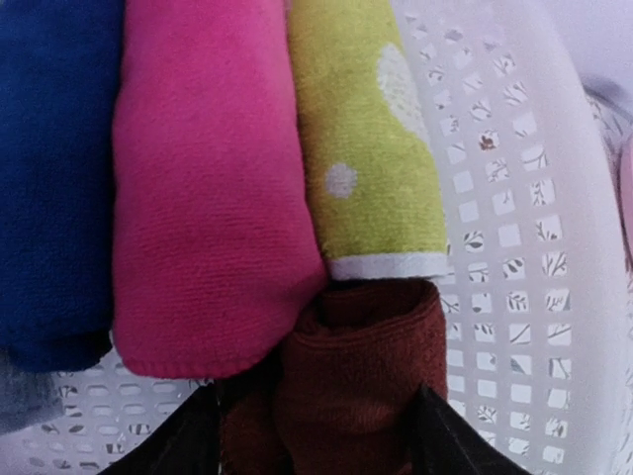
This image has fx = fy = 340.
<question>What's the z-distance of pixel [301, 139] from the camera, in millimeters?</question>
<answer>From where the picture was taken, pixel [301, 139] is about 100 mm away.</answer>
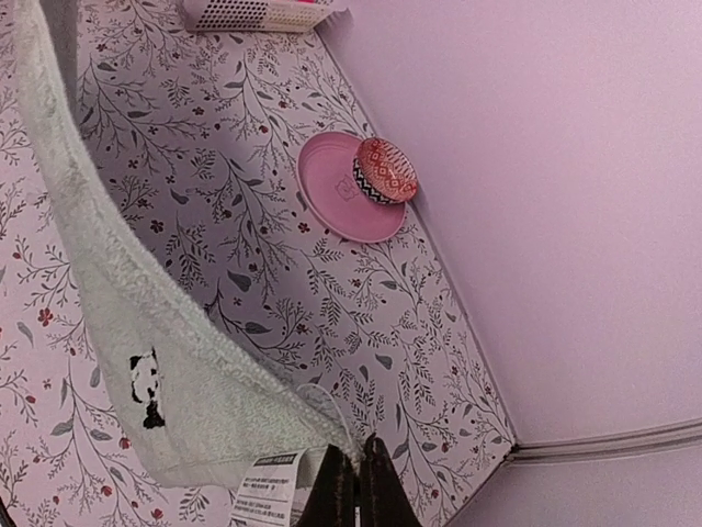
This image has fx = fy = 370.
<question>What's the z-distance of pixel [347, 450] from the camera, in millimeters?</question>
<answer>From where the picture was taken, pixel [347, 450] is about 83 mm away.</answer>
